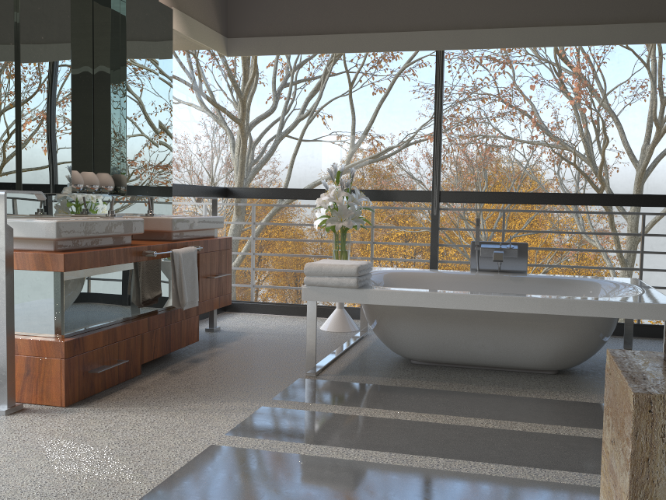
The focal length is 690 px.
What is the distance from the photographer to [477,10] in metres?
5.30

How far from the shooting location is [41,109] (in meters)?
3.65

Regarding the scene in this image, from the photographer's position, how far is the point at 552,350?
378 centimetres

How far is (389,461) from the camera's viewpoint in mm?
2579

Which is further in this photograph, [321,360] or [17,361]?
[321,360]

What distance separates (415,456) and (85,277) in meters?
1.82

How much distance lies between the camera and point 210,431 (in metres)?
2.90

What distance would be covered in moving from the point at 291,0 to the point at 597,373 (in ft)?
12.4

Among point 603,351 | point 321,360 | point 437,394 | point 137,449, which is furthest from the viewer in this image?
point 603,351

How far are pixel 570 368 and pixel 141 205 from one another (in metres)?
2.94

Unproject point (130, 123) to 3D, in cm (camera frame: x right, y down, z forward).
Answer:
(-129, -81, 445)

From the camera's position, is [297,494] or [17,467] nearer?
[297,494]

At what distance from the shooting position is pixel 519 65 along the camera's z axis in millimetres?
7064

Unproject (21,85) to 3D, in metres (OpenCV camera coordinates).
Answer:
(-1.55, -0.82, 3.50)

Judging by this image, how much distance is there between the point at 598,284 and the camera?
4.41 meters

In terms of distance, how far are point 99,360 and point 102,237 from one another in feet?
2.08

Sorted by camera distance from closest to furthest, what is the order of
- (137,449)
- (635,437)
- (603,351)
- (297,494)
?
(635,437)
(297,494)
(137,449)
(603,351)

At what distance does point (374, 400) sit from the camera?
339 cm

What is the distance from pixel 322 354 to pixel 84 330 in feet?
5.08

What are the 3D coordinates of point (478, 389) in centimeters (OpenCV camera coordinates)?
(77, 74, 360)

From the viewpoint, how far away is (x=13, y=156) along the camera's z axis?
3.49 meters

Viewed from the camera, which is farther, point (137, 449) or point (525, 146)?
point (525, 146)

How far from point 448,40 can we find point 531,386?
2.92m
